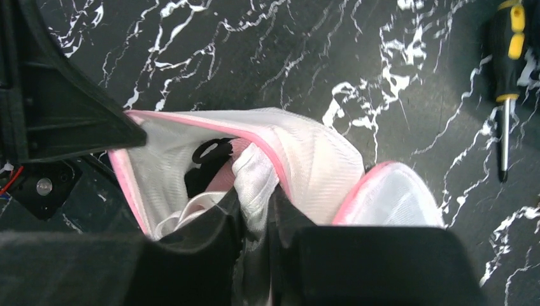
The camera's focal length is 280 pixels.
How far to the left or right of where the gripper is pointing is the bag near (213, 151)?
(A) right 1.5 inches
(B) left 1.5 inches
(B)
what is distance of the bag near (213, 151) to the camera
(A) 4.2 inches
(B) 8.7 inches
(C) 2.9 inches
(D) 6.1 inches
(B)
